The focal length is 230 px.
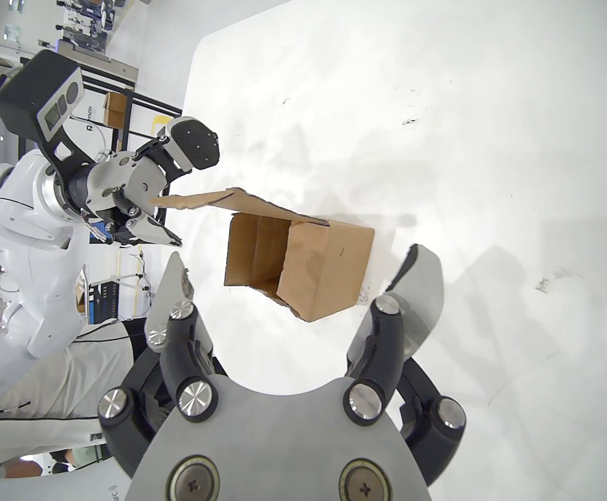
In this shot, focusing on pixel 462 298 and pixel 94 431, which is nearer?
pixel 462 298

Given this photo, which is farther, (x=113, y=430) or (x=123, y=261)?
(x=123, y=261)

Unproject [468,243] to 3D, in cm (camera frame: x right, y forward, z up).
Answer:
(13.6, 16.6, 0.0)

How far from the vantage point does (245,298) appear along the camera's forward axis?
0.380 m

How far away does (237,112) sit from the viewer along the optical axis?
389 millimetres

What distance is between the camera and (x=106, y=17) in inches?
130.72

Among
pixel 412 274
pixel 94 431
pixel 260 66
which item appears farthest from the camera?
pixel 94 431

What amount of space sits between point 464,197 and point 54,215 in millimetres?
402

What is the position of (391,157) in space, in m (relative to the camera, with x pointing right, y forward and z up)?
(0.093, 0.207, 0.080)

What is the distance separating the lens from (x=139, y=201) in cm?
22.3

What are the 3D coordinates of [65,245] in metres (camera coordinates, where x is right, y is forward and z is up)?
(-0.292, 0.287, -0.003)

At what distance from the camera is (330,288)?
186mm

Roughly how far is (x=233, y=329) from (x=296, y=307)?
0.269 metres

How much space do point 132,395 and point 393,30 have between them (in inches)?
12.49

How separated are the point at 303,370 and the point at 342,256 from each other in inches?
7.35

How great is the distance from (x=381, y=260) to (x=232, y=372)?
35.3cm

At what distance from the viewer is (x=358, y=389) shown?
0.188ft

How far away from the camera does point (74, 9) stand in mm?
3042

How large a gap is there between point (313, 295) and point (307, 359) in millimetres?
156

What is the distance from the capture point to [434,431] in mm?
63

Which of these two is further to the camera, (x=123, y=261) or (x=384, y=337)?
(x=123, y=261)

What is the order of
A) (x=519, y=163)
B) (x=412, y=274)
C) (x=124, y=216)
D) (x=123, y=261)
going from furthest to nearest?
1. (x=123, y=261)
2. (x=124, y=216)
3. (x=519, y=163)
4. (x=412, y=274)

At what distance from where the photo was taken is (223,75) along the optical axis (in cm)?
42.4
